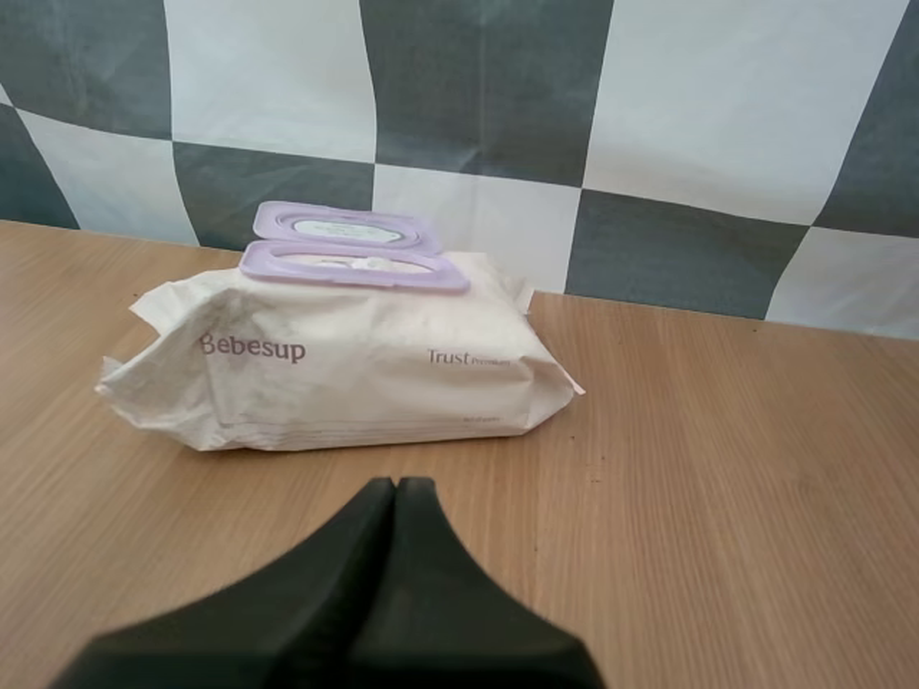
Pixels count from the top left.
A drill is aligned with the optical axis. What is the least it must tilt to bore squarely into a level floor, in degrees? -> 55 degrees.
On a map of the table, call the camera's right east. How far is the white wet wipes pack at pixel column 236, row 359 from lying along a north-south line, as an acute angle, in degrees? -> 78 degrees.
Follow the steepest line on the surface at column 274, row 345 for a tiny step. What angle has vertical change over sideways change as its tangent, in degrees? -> 69 degrees.
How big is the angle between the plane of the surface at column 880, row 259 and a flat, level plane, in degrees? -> 81 degrees.
